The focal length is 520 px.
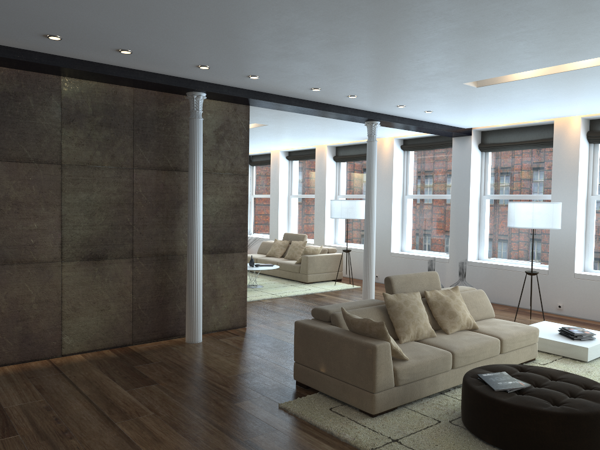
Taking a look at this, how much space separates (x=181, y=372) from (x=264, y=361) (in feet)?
2.86

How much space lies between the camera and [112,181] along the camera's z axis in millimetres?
5673

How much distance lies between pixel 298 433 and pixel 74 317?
2998 mm

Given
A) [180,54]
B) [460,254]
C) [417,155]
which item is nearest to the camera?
[180,54]

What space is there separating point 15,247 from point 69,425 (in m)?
2.12

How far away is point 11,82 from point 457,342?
492cm

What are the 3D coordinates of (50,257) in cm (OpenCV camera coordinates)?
(-255, 33, 532)

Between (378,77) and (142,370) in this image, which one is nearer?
(142,370)

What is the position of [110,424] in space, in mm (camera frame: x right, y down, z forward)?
(-1395, 1469, 3825)

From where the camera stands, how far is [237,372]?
505 cm

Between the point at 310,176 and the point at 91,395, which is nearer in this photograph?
the point at 91,395

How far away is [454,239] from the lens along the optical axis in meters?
9.45

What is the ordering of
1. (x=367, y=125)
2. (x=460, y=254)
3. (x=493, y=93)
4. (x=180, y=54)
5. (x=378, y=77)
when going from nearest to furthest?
(x=180, y=54) → (x=378, y=77) → (x=493, y=93) → (x=367, y=125) → (x=460, y=254)

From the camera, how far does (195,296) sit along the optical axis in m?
6.03

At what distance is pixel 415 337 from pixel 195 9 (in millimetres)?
3355

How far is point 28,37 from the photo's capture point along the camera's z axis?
434 cm

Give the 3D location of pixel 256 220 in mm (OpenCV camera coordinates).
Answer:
(-1245, -144, 15026)

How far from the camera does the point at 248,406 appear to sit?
13.8ft

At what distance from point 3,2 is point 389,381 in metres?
3.91

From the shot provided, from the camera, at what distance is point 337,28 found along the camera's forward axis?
398 centimetres

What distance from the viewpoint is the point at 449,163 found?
9.96 m

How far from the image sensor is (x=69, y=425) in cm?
380

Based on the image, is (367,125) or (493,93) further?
(367,125)
